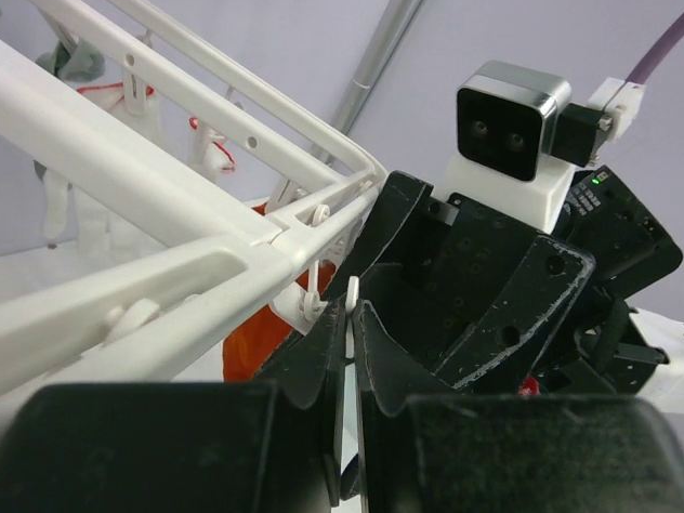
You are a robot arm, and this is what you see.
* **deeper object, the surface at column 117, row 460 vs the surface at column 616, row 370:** The surface at column 616, row 370.
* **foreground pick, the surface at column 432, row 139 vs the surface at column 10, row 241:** The surface at column 10, row 241.
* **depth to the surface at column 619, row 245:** 22.4 cm.
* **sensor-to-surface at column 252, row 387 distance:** 3.6 cm.
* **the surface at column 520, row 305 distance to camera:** 16.0 cm.
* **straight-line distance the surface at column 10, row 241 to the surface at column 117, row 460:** 61.3 cm.
